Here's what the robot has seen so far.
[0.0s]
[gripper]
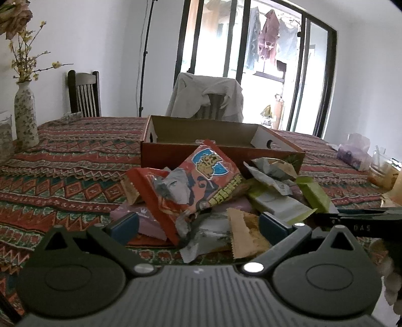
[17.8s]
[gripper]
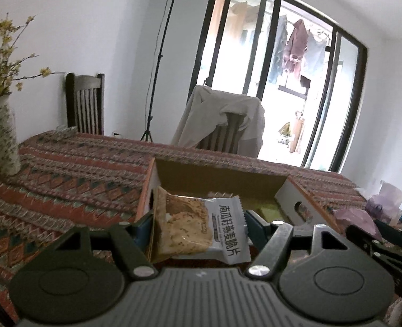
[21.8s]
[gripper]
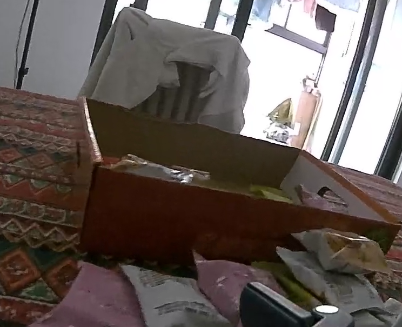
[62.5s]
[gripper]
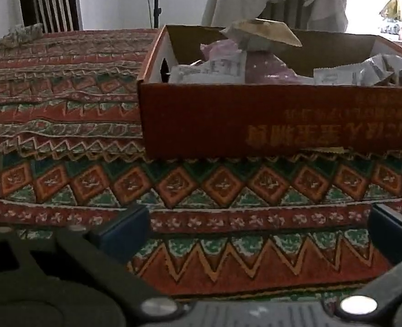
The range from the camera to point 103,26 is 1.628 meters.
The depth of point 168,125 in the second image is 1.923 meters.
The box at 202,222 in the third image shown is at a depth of 0.305 meters.
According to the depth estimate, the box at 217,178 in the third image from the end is 0.435 meters from the camera.
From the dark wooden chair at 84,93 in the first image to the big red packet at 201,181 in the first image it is 1.036 meters.
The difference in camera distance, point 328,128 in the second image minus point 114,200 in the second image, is 2.016 meters.
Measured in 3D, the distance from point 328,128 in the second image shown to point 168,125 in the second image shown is 2.188 meters.
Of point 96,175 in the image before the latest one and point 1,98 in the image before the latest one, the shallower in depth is point 96,175 in the image before the latest one.
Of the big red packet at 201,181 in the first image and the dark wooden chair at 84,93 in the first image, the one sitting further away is the dark wooden chair.
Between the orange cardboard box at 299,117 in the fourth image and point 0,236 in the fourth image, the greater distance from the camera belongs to the orange cardboard box at 299,117 in the fourth image.
